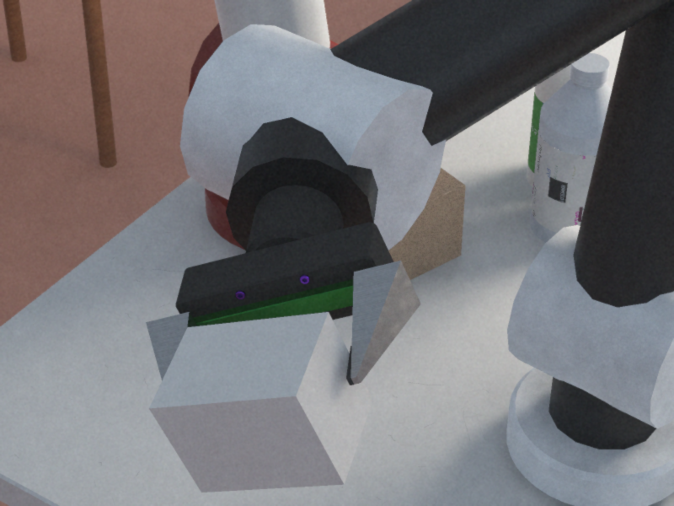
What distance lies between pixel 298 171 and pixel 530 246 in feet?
1.773

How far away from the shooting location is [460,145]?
1427 millimetres

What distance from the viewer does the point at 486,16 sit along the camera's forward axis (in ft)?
2.799

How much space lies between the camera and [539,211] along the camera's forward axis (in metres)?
1.304

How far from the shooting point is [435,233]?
49.73 inches

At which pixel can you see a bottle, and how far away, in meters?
(569,147), 1.247 meters

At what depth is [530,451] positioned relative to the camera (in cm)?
108.0

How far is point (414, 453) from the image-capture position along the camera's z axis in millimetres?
1122

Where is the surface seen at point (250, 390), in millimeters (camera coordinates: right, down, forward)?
(-37, 59, 678)

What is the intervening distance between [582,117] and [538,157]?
60mm

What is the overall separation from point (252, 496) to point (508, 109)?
53.7 cm

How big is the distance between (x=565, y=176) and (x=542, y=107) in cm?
5.9

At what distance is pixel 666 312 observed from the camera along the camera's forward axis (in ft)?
3.271

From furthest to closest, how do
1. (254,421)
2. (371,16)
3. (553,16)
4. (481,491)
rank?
1. (371,16)
2. (481,491)
3. (553,16)
4. (254,421)

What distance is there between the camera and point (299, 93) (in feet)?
2.726

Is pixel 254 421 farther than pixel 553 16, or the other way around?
pixel 553 16

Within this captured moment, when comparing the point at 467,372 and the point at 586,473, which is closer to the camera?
the point at 586,473

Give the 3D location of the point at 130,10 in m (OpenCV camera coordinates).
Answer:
(-0.387, -0.453, 2.947)
